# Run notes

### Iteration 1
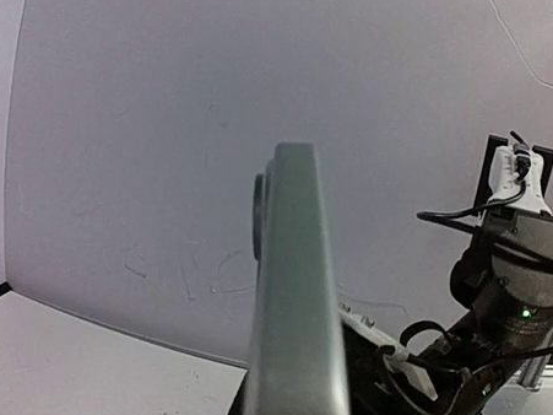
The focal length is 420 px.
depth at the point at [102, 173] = 26 inches.
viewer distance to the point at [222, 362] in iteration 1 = 27 inches.

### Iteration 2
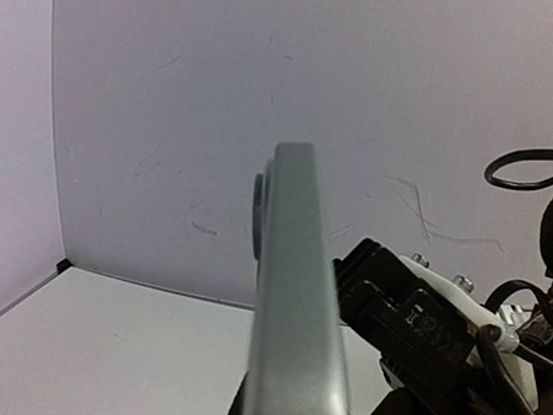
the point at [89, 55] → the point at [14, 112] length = 6 inches.
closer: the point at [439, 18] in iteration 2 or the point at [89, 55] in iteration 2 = The point at [439, 18] in iteration 2.
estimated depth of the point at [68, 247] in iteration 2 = 30 inches.
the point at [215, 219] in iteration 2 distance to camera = 26 inches.
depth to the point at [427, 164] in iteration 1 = 24 inches.
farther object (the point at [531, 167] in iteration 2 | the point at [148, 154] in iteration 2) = The point at [148, 154] in iteration 2.
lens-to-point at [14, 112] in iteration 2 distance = 23 inches.
